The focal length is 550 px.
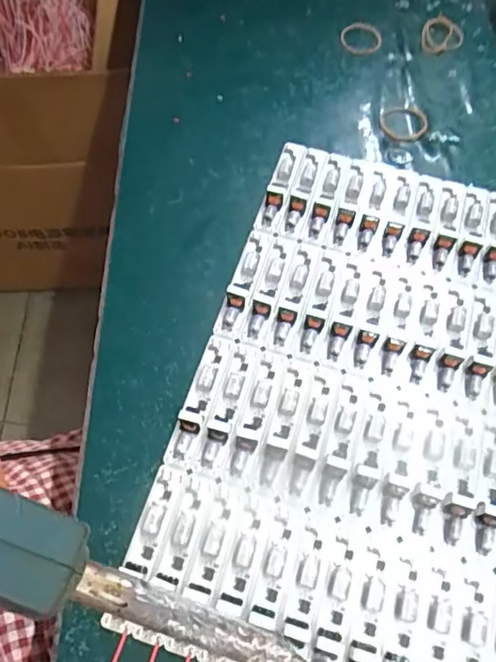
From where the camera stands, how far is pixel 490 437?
28.0 centimetres

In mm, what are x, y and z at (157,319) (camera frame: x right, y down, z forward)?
(-51, -7, 311)

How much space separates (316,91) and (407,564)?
30.7 cm

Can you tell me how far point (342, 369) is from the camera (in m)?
0.296

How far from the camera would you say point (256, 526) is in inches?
10.23

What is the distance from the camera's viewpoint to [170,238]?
0.336 meters

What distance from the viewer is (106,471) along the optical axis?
0.903 feet

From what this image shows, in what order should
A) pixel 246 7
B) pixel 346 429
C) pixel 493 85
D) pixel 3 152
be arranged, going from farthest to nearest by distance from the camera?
pixel 3 152 → pixel 246 7 → pixel 493 85 → pixel 346 429

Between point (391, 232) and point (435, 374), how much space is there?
0.302 ft

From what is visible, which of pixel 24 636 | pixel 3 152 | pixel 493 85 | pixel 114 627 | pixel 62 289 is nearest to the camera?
pixel 114 627

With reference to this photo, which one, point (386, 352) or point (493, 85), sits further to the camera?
point (493, 85)

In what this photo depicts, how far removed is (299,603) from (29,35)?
0.954 m

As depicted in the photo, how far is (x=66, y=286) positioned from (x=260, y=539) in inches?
36.78

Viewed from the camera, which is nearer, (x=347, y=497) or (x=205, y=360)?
(x=347, y=497)

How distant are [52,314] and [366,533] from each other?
976 millimetres

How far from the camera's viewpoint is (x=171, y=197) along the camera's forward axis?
1.121 ft

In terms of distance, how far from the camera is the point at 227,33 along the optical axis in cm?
41.8

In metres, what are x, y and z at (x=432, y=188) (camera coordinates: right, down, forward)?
(0.116, -0.089, 0.349)

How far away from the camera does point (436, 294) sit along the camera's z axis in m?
0.315

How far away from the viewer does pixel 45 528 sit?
157 mm

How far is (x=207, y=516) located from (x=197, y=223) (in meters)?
0.173

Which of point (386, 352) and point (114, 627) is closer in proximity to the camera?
point (114, 627)

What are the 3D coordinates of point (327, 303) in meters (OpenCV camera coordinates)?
(0.045, -0.016, 0.310)
